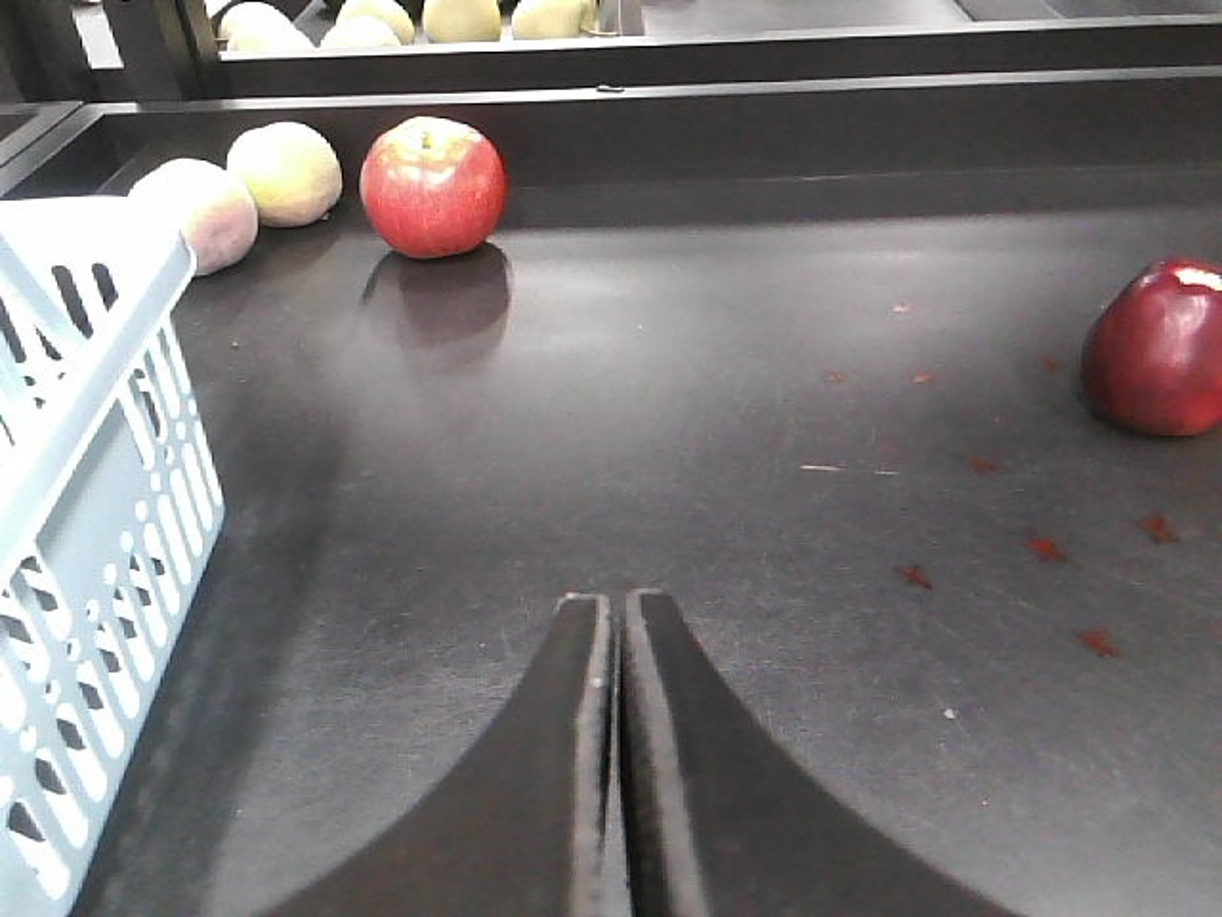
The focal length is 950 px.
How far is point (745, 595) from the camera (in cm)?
42.1
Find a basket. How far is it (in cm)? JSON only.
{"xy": [96, 537], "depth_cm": 33.2}
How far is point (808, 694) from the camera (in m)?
0.38
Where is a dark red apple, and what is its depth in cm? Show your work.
Location: (1156, 348)
Edge pixels: (1151, 268), (1151, 434)
Apparent size = 434 − 268 = 166 px
True size ≈ 8.4 cm
Distance = focal length × true size ÷ apparent size = 950 × 8.4 ÷ 166 = 48.1 cm
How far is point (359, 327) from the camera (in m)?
0.63
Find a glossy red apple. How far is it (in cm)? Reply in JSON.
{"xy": [434, 186], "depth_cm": 64.5}
